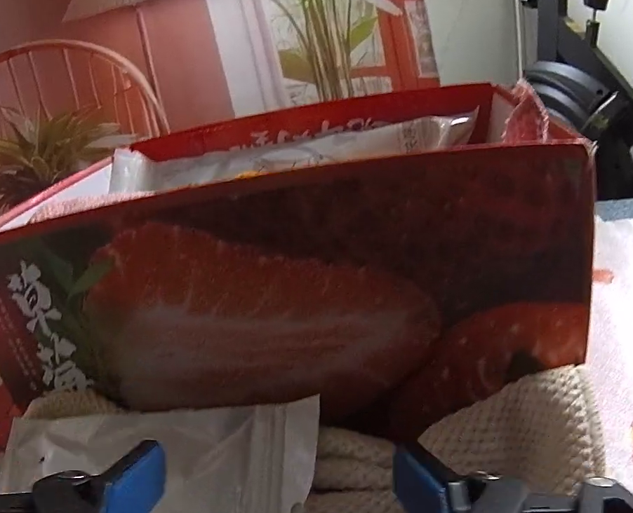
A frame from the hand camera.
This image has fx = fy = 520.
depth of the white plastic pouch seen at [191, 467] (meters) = 0.201
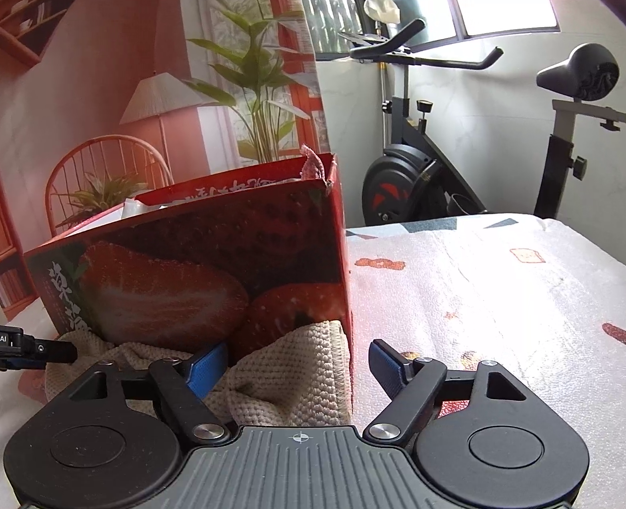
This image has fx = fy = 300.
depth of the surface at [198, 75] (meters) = 0.715
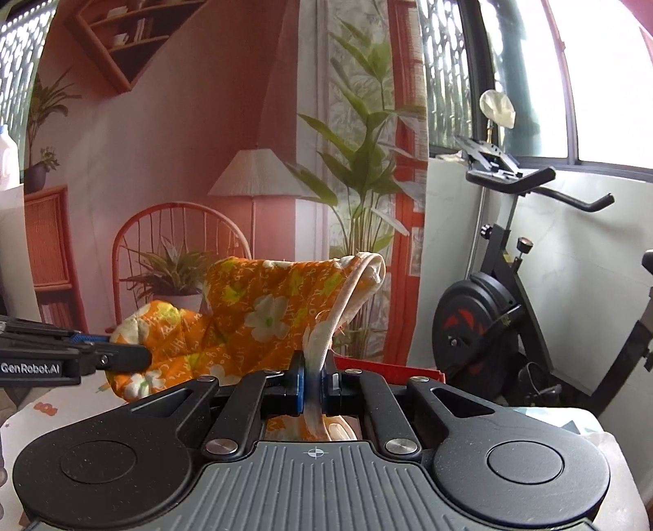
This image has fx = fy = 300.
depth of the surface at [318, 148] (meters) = 0.762
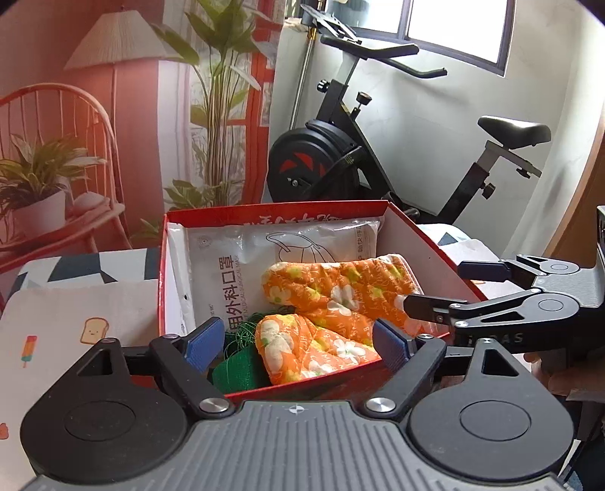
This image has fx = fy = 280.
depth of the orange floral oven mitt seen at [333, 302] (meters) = 0.264
